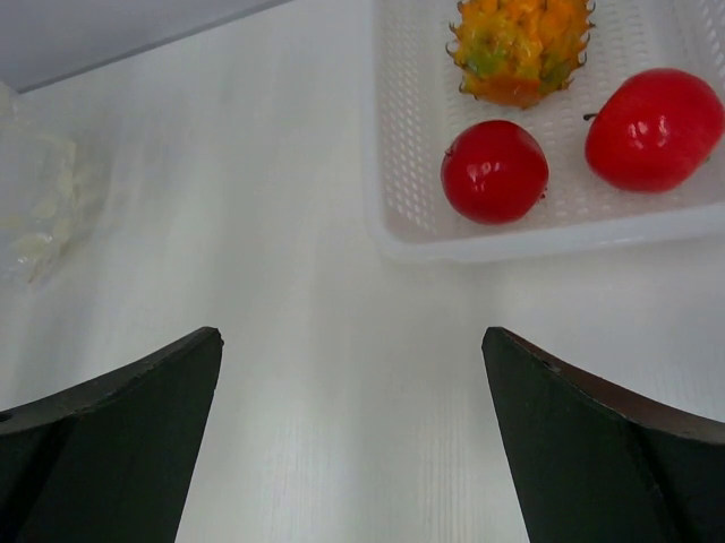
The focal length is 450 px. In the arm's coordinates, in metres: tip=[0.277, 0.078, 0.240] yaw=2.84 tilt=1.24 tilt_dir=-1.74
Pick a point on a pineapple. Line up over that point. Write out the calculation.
Pineapple: at (521, 45)
Spot straight below the gripper: (463, 392)
Offset right in the image ~ 0.077 m
Offset up in the image ~ 0.225 m
Image right, in the arm's axes = (cos(yaw), sin(yaw)) = (cos(2.84), sin(2.84)) = (-0.955, 0.297)
Image up, in the arm's axes = (-sin(yaw), cos(yaw)) = (-0.297, -0.955)
Move = offset right * image right + offset up * image up = 0.077 * (-0.955, 0.297) + 0.225 * (-0.297, -0.955) = (-0.140, -0.192) m
New position = tip + move = (0.277, 0.078) + (-0.140, -0.192) = (0.137, -0.114) m
Distance to move = sqrt((-0.140)**2 + (-0.192)**2) = 0.238 m
Lined up to begin with (within 0.02 m)? 0.238 >= 0.02, so no
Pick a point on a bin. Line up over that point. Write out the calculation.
Bin: at (391, 147)
Spot straight below the gripper: (463, 392)
Offset right in the image ~ -0.026 m
Offset up in the image ~ 0.176 m
Image right, in the arm's axes = (cos(yaw), sin(yaw)) = (cos(2.84), sin(2.84)) = (-0.955, 0.297)
Image up, in the arm's axes = (-sin(yaw), cos(yaw)) = (-0.297, -0.955)
Move = offset right * image right + offset up * image up = -0.026 * (-0.955, 0.297) + 0.176 * (-0.297, -0.955) = (-0.027, -0.176) m
New position = tip + move = (0.277, 0.078) + (-0.027, -0.176) = (0.250, -0.098) m
Distance to move = sqrt((-0.027)**2 + (-0.176)**2) = 0.178 m
Lined up to begin with (within 0.02 m)? 0.178 >= 0.02, so no
